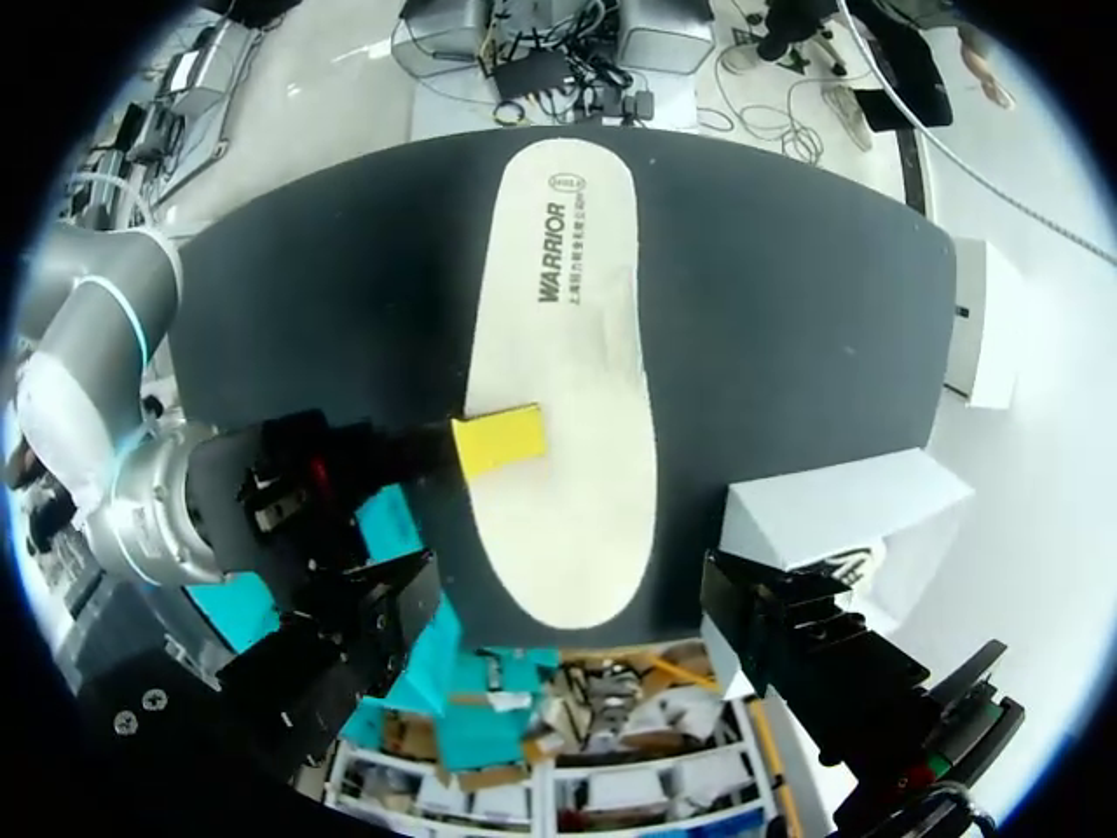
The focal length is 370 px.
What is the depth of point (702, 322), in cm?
32.3
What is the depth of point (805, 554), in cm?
27.5
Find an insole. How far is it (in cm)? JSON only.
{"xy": [564, 515], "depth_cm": 16.1}
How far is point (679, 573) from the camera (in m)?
0.454
